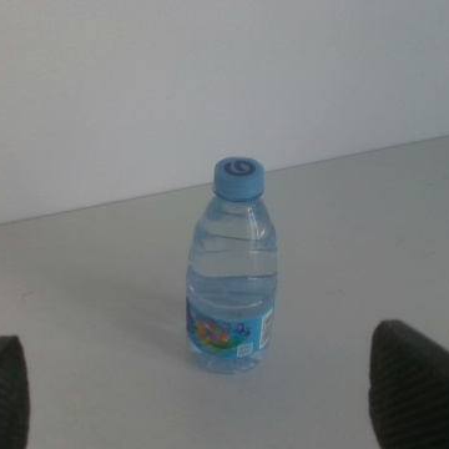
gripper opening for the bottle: 6 cm
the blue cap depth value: 34 cm
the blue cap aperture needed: 3 cm
